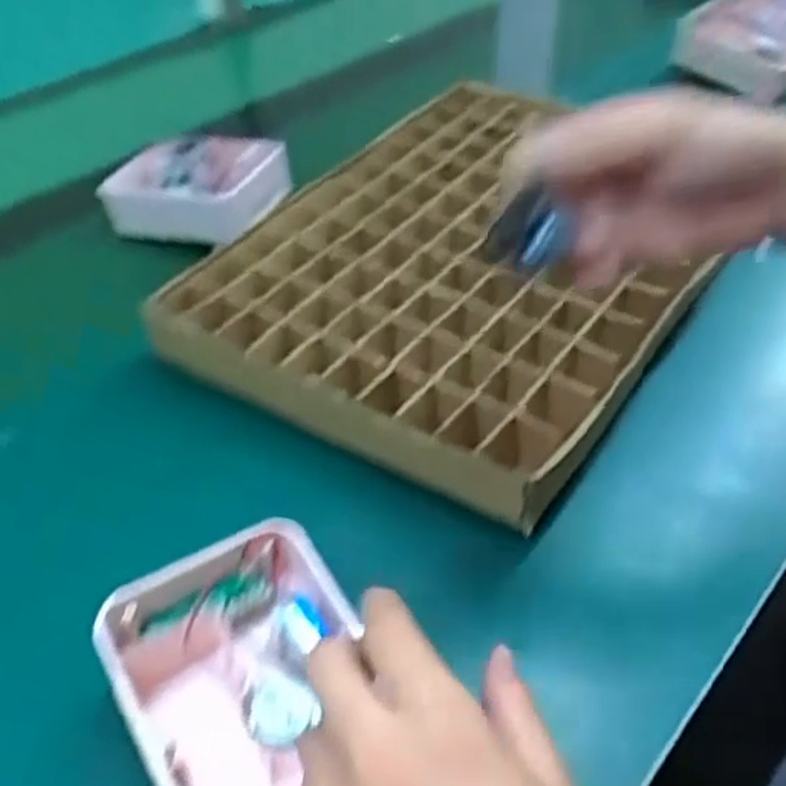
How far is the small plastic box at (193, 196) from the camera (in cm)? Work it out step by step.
Edges: (100, 184), (287, 195)
Actual size ~ 15.3 cm
Size in the image = sqrt((287 - 100)**2 + (195 - 184)**2) = 187 px
Focal length ~ 850 px
Depth = focal length * actual size / size in the image = 850 * 15.3 / 187 = 69.5 cm
